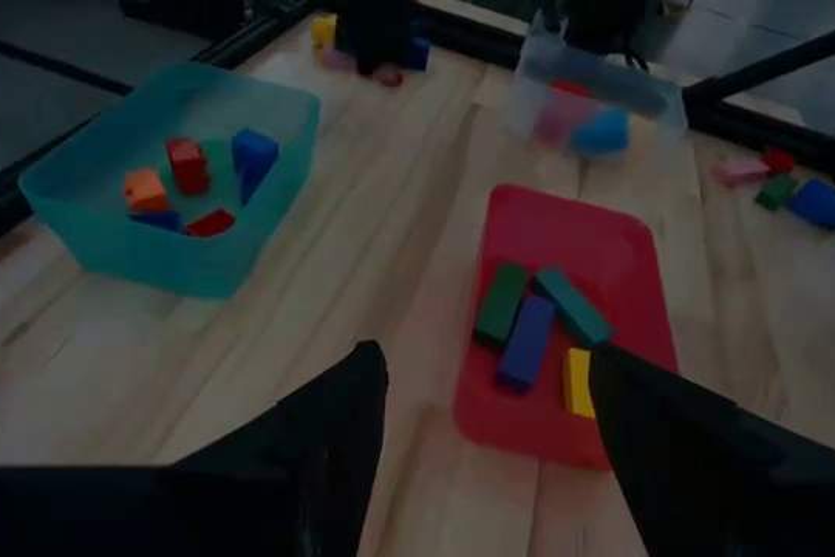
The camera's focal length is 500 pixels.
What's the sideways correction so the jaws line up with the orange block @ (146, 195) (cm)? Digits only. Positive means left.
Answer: +22.1
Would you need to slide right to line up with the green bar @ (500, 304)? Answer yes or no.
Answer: Yes.
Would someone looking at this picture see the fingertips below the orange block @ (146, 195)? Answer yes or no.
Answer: Yes.
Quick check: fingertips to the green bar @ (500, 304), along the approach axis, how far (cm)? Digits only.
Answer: 24.1
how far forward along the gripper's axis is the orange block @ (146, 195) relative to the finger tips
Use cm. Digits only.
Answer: 24.6
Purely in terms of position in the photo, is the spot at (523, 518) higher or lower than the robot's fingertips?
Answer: Lower.
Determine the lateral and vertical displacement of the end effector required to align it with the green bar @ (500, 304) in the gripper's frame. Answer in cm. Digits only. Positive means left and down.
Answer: (-2.5, +8.3)
